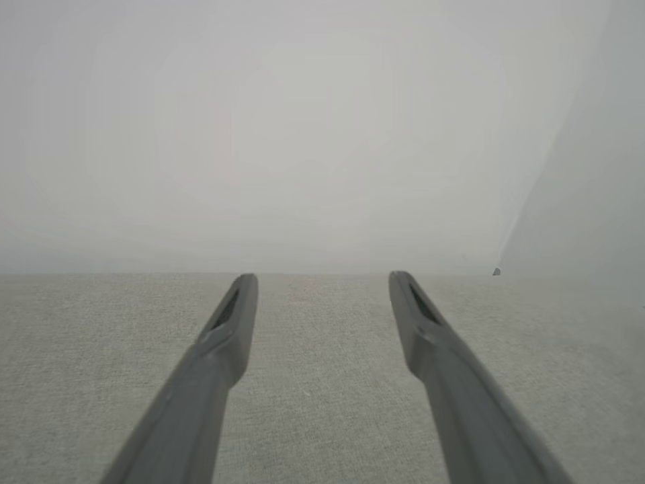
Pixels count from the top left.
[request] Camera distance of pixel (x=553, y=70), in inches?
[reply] 21.9 inches
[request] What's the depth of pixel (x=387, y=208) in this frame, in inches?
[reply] 23.0 inches
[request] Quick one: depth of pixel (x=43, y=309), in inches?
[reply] 10.9 inches
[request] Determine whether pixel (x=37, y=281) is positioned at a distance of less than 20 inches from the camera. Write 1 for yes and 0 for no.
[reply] 1
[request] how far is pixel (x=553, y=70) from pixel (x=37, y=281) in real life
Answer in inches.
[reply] 31.4 inches
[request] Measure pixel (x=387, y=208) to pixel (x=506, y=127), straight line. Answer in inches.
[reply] 10.4 inches
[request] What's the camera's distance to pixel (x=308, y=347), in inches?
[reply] 10.7 inches
